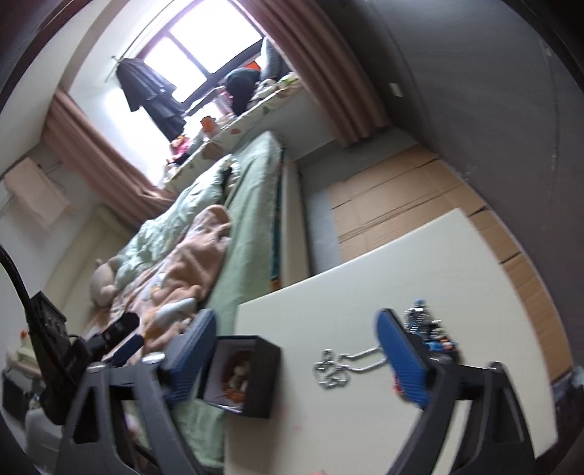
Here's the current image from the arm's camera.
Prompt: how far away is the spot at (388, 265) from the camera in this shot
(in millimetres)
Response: roughly 303 mm

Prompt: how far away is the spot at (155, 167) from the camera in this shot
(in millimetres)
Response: roughly 1868 mm

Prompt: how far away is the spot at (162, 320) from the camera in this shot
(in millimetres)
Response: roughly 432 mm

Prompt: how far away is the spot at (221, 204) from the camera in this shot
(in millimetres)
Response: roughly 877 mm

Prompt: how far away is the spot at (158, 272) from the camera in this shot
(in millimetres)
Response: roughly 625 mm

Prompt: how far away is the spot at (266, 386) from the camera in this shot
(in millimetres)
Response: roughly 268 mm

